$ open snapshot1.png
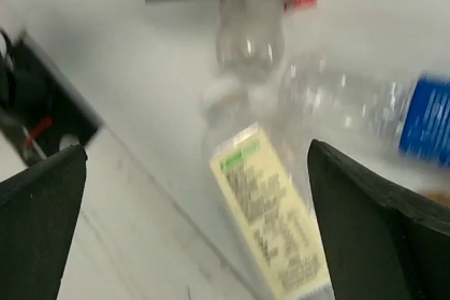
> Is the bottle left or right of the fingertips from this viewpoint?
right
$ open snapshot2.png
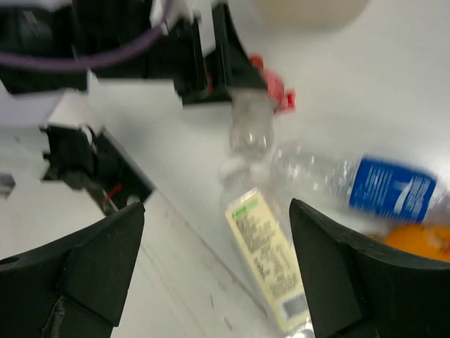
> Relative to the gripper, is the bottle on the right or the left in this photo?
right
